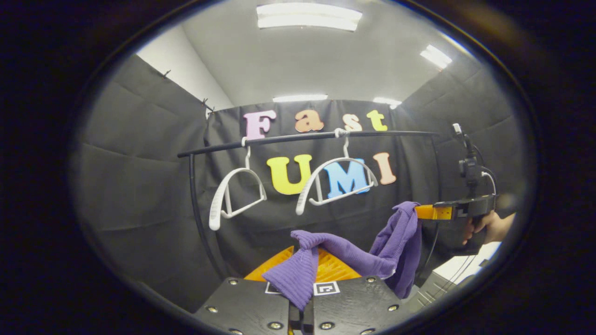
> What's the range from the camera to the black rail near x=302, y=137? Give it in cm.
39.9 cm from the camera.
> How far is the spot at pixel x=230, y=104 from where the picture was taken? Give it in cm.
Depth: 243.7 cm.
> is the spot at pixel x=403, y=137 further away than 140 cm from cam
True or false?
False.
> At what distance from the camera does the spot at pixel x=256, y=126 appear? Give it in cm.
Approximately 113.0 cm.
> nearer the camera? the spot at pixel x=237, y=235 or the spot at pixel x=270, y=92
That's the spot at pixel x=237, y=235.
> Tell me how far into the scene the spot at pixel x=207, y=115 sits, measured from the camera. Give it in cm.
Around 113.9 cm.
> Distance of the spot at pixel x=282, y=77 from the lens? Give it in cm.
I'd estimate 213.1 cm.
